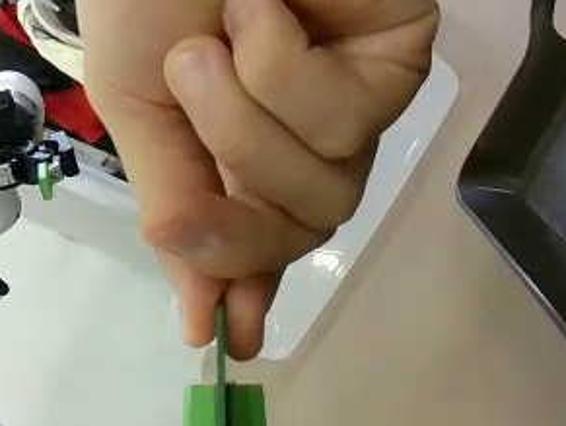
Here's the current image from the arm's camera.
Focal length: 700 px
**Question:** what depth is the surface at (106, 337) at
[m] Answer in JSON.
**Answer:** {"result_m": 1.83}

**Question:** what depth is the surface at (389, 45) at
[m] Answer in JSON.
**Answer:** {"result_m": 0.15}

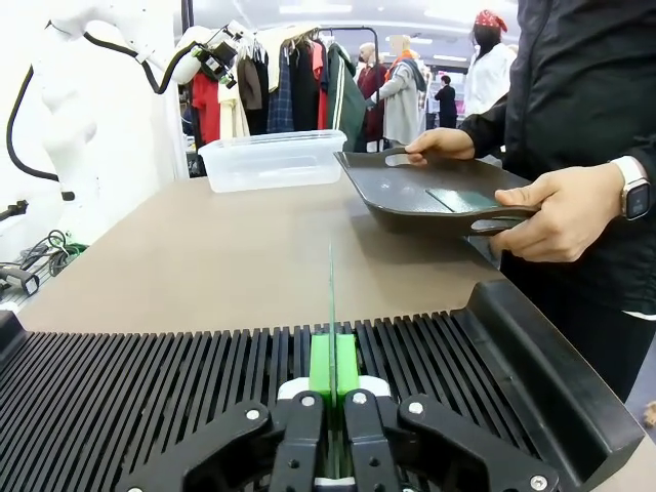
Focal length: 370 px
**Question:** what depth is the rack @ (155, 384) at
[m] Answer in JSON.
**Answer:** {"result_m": 0.22}

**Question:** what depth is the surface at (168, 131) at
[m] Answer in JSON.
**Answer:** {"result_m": 1.95}

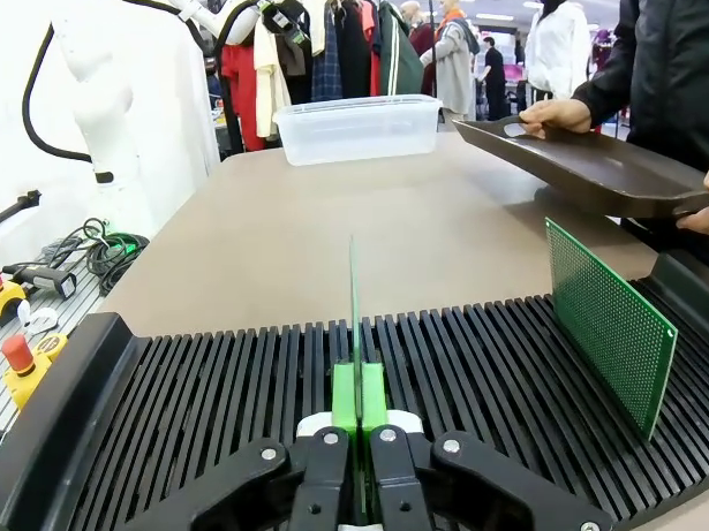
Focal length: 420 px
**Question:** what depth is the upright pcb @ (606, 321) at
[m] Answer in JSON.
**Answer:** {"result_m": 0.19}

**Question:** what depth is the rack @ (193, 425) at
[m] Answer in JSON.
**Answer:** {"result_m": 0.20}

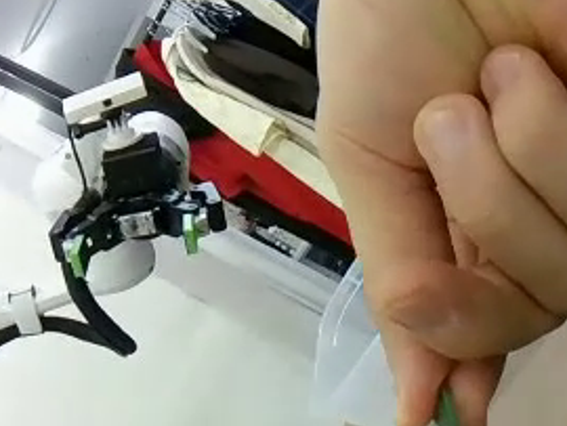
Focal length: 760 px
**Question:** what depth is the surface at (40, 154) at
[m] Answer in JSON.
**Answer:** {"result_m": 2.01}

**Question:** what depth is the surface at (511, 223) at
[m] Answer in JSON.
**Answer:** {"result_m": 0.15}

